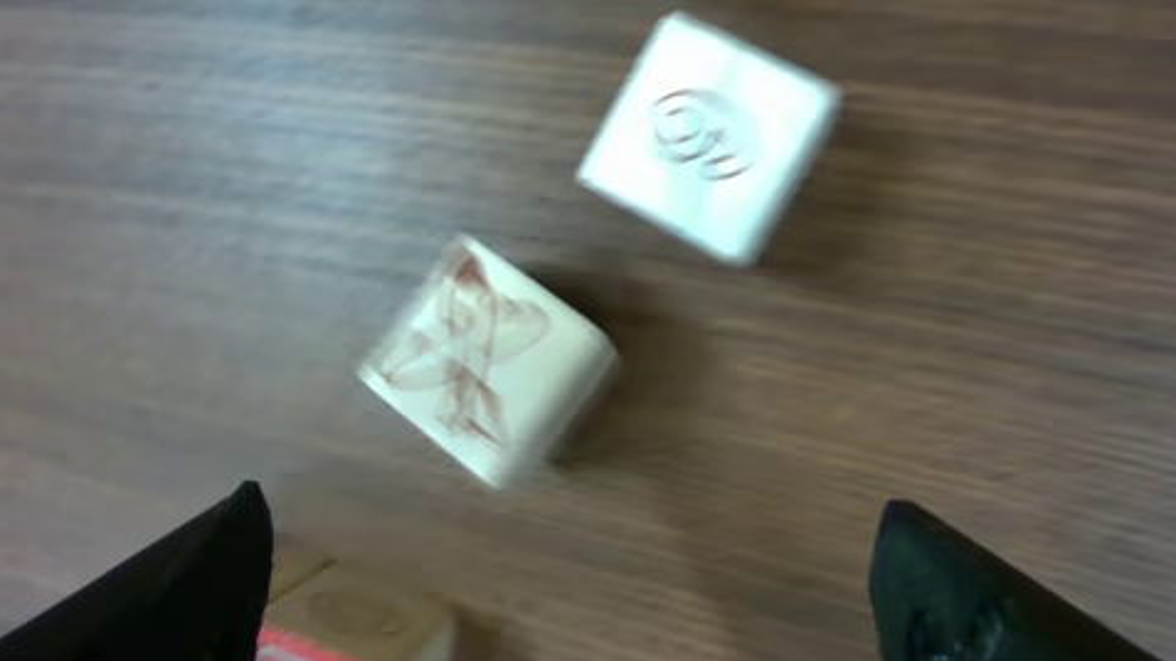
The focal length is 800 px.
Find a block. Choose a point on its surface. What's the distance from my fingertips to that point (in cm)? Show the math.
Where the fingertips would meet: at (569, 538), depth: about 9.5 cm
Block: at (708, 144), depth: about 12.4 cm
Ahead = object depth - fingertip depth = 12.4 - 9.5 = 2.9 cm
Right of the fingertips: about 2.2 cm
Down from the fingertips: about -5.0 cm
Total distance = sqrt(ahead^2 + right^2 + down^2) = sqrt(2.9^2 + 2.2^2 + (-5.0)^2) = 6.2 cm
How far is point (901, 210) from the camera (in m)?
0.145
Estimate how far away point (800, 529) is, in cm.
14.8
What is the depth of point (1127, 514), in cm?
13.4
